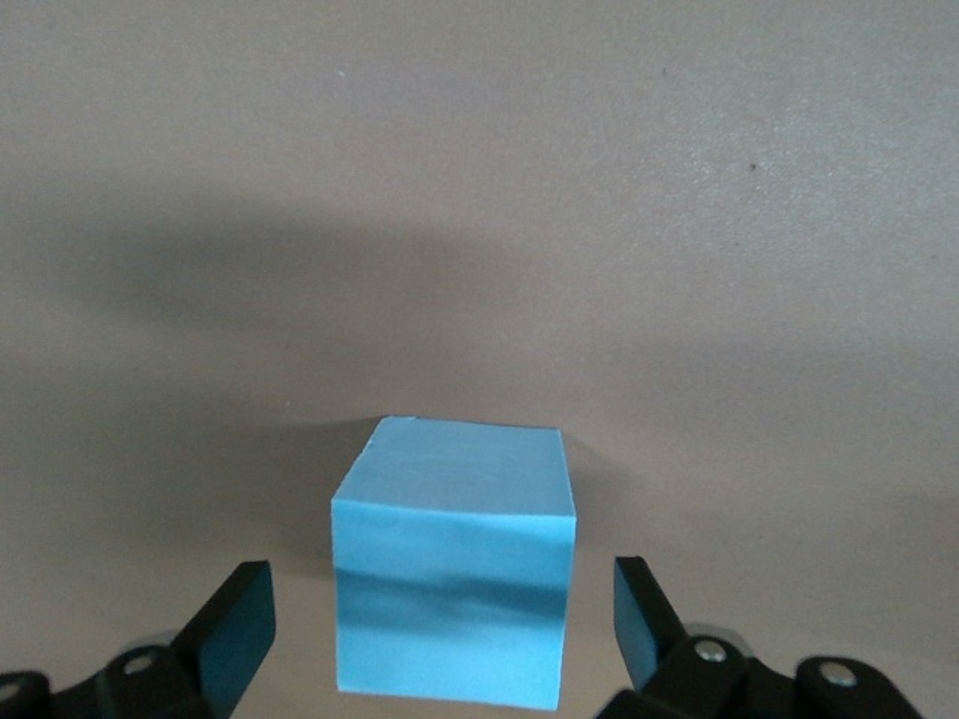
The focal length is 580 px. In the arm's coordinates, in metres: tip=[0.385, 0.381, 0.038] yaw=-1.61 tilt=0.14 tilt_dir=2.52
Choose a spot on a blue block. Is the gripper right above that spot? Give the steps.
Blue block: pixel (454, 516)
Spot straight below the gripper: (445, 572)
Error right in the image ≈ 0.007 m
Error up in the image ≈ 0.031 m
Image right, in the arm's axes = (cos(yaw), sin(yaw)) = (cos(-1.61), sin(-1.61)) = (-0.039, -0.999)
Image up, in the arm's axes = (-sin(yaw), cos(yaw)) = (0.999, -0.039)
Move = error right × image right + error up × image up = 0.007 × (-0.039, -0.999) + 0.031 × (0.999, -0.039) = (0.031, -0.008) m
Goal = tip + move = (0.385, 0.381) + (0.031, -0.008) = (0.416, 0.373) m
Length of the move = √(0.031² + (-0.008)²) = 0.032 m
Lined up (within 0.02 m)? 0.032 ≥ 0.02, so no
